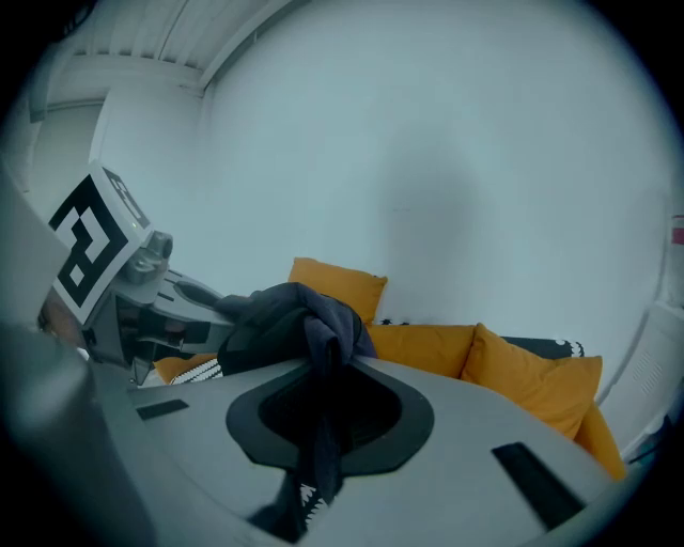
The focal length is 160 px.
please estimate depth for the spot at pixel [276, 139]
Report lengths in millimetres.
612 mm
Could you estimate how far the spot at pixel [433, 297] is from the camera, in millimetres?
456 mm
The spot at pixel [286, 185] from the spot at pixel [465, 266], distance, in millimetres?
738 mm
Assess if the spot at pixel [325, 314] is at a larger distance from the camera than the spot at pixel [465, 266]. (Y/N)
N
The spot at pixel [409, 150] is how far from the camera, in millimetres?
390 mm
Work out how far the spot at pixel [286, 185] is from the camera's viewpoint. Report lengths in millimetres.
637 mm
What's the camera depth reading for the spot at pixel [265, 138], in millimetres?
640 mm
